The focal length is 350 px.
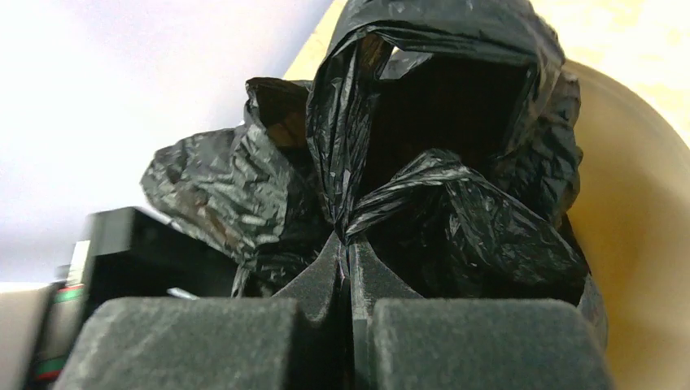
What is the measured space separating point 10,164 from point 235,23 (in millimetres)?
374

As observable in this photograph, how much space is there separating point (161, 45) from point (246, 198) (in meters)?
0.510

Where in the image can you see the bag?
(456, 220)

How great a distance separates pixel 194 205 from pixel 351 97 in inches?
2.81

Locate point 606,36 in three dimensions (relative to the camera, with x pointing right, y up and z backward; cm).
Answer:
(28.9, 18.7, -39.6)

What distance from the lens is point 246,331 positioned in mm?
33

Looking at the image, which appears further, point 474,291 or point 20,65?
point 20,65

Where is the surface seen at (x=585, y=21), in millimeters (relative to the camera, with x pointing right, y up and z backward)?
(275, 212, -411)

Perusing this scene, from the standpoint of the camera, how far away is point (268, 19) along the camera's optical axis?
0.602 m

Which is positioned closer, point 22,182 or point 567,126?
point 567,126

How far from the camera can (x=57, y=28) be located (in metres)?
0.429

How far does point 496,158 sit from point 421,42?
5.7cm

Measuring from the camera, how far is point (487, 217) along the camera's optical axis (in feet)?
0.397

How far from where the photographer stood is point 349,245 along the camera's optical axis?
4.73 inches

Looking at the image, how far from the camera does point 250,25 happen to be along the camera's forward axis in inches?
23.08

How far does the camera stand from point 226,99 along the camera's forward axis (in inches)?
24.80

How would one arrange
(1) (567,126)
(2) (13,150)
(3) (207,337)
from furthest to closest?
(2) (13,150) > (1) (567,126) > (3) (207,337)

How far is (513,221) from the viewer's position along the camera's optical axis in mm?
122
